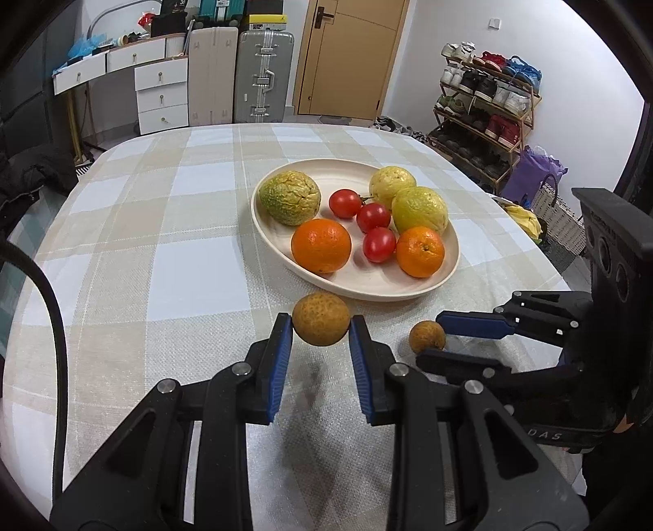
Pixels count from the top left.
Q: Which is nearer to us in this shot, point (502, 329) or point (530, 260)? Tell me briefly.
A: Closer: point (502, 329)
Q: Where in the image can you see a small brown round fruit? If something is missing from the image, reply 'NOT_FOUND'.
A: (321, 319)
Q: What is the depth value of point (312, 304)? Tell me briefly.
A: Around 4.6 inches.
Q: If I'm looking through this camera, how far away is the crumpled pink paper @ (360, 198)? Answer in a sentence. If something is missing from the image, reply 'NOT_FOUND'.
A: NOT_FOUND
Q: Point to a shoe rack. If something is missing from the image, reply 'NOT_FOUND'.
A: (482, 106)
